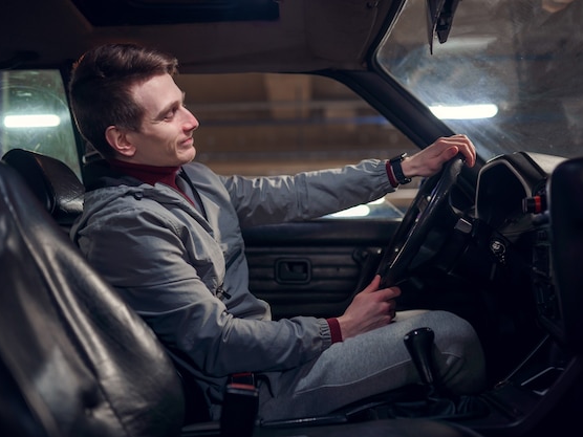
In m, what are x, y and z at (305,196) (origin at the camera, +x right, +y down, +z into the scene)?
(0.04, -0.07, 1.89)

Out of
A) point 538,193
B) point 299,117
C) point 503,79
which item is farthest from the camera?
point 299,117

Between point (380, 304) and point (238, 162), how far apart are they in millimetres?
7512

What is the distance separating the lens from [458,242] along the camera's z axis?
5.44 ft

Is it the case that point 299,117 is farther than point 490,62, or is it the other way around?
point 299,117

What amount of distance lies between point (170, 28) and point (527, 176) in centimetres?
115

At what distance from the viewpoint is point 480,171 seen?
1.69 metres

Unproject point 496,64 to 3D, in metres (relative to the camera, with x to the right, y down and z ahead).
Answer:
(0.69, -0.52, 2.08)

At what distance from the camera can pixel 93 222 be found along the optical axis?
1.37m

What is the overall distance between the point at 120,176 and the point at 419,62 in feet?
3.85

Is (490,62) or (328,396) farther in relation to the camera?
(490,62)

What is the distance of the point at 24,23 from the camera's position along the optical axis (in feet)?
6.12

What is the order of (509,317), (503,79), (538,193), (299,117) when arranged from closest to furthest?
(538,193) < (509,317) < (503,79) < (299,117)

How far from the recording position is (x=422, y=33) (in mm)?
1998

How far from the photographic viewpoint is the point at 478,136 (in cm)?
205

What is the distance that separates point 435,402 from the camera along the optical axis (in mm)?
1533

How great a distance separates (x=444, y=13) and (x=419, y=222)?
51 cm

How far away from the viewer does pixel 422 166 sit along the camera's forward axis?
5.69ft

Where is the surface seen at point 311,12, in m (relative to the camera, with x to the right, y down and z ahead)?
(0.06, -0.59, 1.79)

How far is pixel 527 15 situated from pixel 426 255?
0.87 metres

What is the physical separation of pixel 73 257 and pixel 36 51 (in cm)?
123

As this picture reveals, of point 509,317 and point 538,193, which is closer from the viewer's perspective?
point 538,193

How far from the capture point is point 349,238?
2227 millimetres
